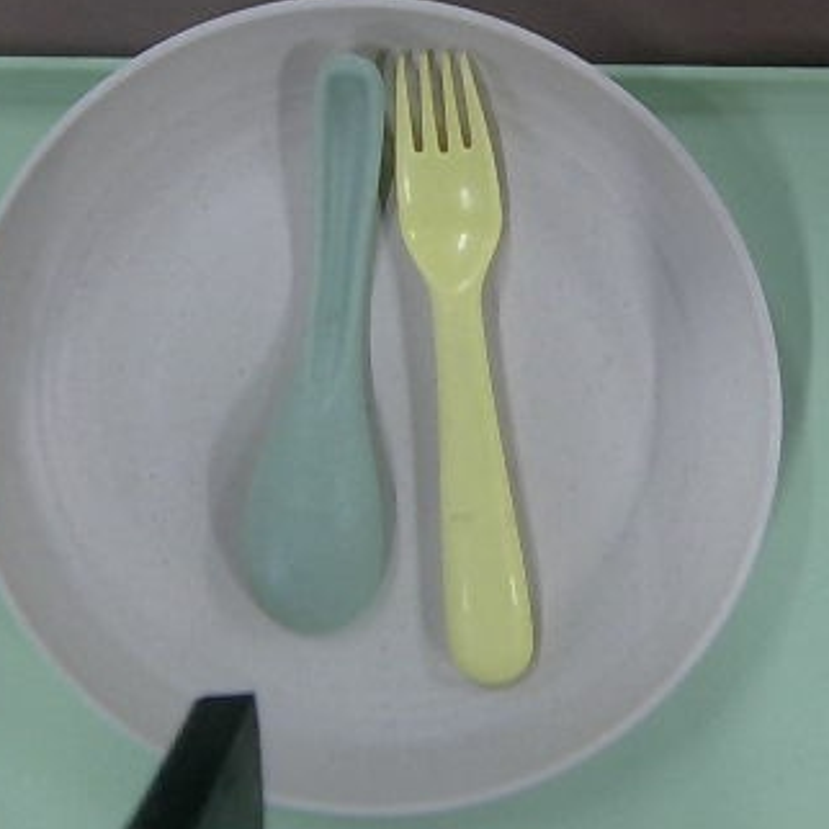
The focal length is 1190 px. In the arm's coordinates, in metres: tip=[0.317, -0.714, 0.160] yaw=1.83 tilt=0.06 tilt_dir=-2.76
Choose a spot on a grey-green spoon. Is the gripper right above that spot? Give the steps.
Grey-green spoon: pixel (312, 526)
Where the gripper would land: (558, 500)
Error right in the image ≈ -0.063 m
Error up in the image ≈ -0.005 m
Image right, in the arm's axes = (cos(yaw), sin(yaw)) = (cos(1.83), sin(1.83)) = (-0.256, 0.967)
Image up, in the arm's axes = (-sin(yaw), cos(yaw)) = (-0.967, -0.256)
Move = error right × image right + error up × image up = -0.063 × (-0.256, 0.967) + (-0.005) × (-0.967, -0.256) = (0.021, -0.060) m
Target = tip + move = (0.317, -0.714) + (0.021, -0.060) = (0.338, -0.774) m
Length of the move = √(0.021² + (-0.060)²) = 0.064 m
Lined up (within 0.02 m)? 0.064 ≥ 0.02, so no
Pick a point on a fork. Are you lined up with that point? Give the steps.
Fork: pixel (451, 212)
Where the gripper would land: (558, 500)
Error right in the image ≈ -0.026 m
Error up in the image ≈ 0.075 m
Image right, in the arm's axes = (cos(yaw), sin(yaw)) = (cos(1.83), sin(1.83)) = (-0.256, 0.967)
Image up, in the arm's axes = (-sin(yaw), cos(yaw)) = (-0.967, -0.256)
Move = error right × image right + error up × image up = -0.026 × (-0.256, 0.967) + 0.075 × (-0.967, -0.256) = (-0.066, -0.044) m
Target = tip + move = (0.317, -0.714) + (-0.066, -0.044) = (0.251, -0.758) m
Length of the move = √((-0.066)² + (-0.044)²) = 0.079 m
Lined up (within 0.02 m)? 0.079 ≥ 0.02, so no
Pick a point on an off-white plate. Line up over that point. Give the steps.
Off-white plate: pixel (142, 271)
Where the gripper would land: (558, 500)
Error right in the image ≈ -0.105 m
Error up in the image ≈ 0.062 m
Image right, in the arm's axes = (cos(yaw), sin(yaw)) = (cos(1.83), sin(1.83)) = (-0.256, 0.967)
Image up, in the arm's axes = (-sin(yaw), cos(yaw)) = (-0.967, -0.256)
Move = error right × image right + error up × image up = -0.105 × (-0.256, 0.967) + 0.062 × (-0.967, -0.256) = (-0.033, -0.117) m
Target = tip + move = (0.317, -0.714) + (-0.033, -0.117) = (0.284, -0.831) m
Length of the move = √((-0.033)² + (-0.117)²) = 0.122 m
Lined up already (within 0.02 m)? 0.122 ≥ 0.02, so no
